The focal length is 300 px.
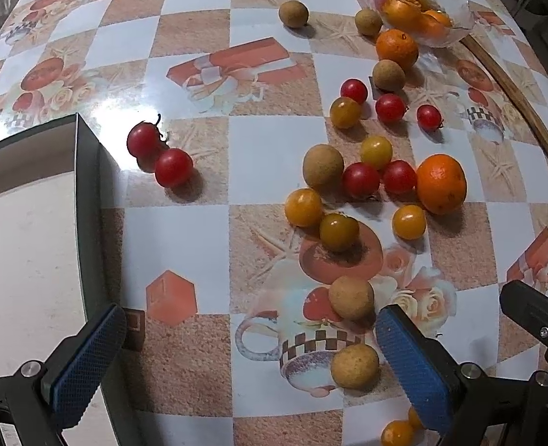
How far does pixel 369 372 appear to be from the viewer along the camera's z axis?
5.57 inches

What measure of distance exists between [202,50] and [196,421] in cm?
26.4

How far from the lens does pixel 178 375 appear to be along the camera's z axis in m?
0.152

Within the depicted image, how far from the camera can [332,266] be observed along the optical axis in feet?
0.575

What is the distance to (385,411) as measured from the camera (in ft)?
0.510

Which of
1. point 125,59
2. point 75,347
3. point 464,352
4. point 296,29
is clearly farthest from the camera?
point 296,29

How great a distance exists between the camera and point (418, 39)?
21.8 centimetres

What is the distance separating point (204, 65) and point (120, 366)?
0.219m

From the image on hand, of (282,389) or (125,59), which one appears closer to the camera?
(282,389)

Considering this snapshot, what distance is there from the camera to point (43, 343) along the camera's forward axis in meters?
0.141

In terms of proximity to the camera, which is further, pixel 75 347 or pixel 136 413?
pixel 136 413

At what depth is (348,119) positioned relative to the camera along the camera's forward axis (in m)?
0.186

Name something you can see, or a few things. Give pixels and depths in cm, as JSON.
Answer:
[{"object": "longan", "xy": [355, 365], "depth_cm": 14.1}, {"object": "dark-rimmed white tray", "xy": [90, 198], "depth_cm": 15.6}]

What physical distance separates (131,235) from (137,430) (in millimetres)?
124

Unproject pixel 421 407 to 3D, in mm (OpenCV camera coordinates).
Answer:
(44, 53, 68)

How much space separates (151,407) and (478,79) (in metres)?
0.397

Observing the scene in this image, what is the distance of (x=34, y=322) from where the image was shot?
14.3 cm

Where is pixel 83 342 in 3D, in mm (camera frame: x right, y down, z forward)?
(-58, 38, 75)
